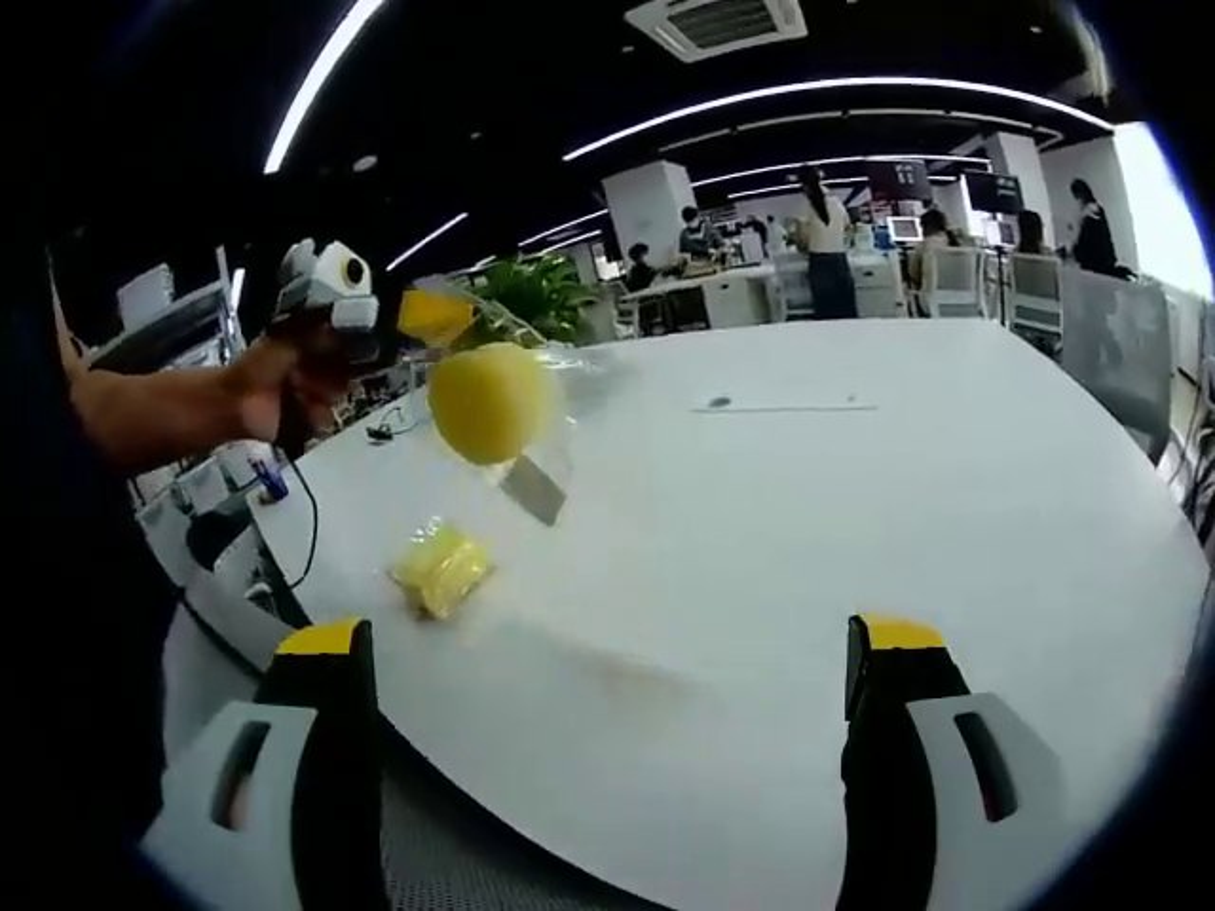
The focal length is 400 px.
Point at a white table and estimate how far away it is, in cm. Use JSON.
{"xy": [836, 513], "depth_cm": 32.3}
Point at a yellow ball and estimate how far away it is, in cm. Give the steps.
Location: (486, 403)
Edges: (492, 342), (492, 465)
Span in pixels = 465 - 342 = 123 px
Actual span ~ 7.6 cm
Distance = focal length * actual span / span in pixels = 400 * 7.6 / 123 = 24.7 cm
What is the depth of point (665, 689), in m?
0.225
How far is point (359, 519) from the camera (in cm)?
60.0
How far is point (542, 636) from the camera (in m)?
0.294
